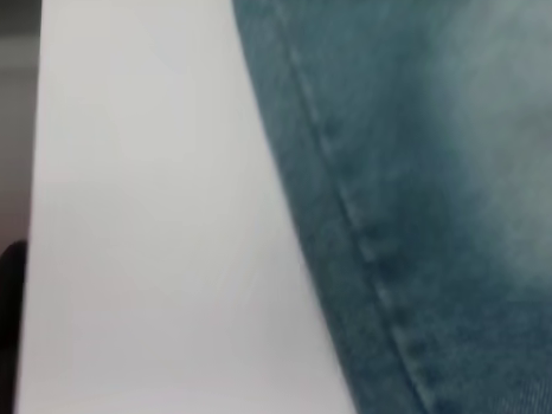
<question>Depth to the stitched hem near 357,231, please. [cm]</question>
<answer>roughly 26.4 centimeters</answer>
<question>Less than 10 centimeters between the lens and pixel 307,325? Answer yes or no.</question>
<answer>no</answer>
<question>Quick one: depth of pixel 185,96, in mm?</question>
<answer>roughly 311 millimeters</answer>
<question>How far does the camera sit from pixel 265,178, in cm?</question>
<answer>roughly 28.1 centimeters</answer>
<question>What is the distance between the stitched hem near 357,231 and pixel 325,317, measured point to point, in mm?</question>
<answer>roughly 36 millimeters</answer>
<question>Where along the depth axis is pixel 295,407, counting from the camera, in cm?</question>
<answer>roughly 23.0 centimeters</answer>
